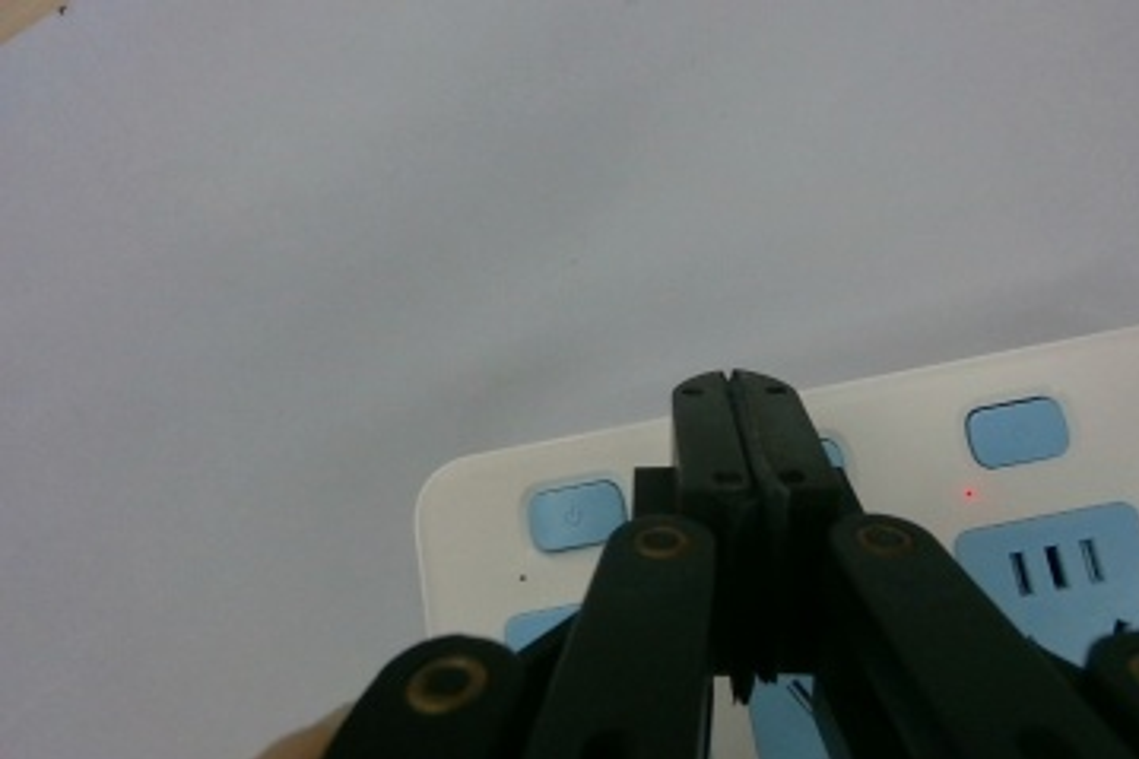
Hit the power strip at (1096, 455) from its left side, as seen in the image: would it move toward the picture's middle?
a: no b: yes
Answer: a
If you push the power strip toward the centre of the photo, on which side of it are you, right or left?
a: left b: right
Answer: b
